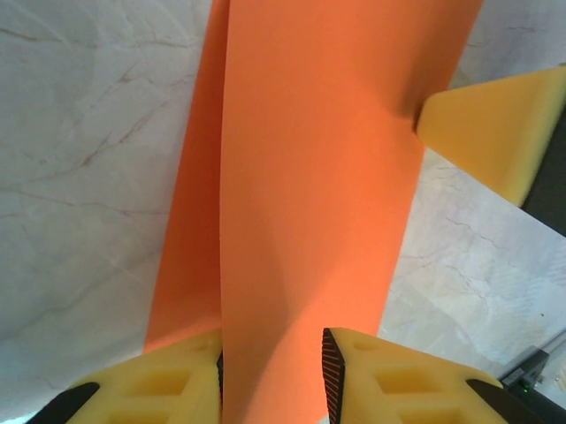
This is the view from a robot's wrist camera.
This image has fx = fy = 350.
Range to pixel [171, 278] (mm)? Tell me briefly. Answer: Depth: 92 mm.
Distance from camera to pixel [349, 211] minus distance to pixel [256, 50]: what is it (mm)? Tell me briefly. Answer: It's 39 mm deeper.
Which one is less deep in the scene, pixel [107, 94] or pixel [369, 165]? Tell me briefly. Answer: Closer: pixel [107, 94]
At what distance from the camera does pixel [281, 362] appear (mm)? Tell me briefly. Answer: I'd estimate 126 mm.
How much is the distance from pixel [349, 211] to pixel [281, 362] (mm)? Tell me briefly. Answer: 60 mm or so.
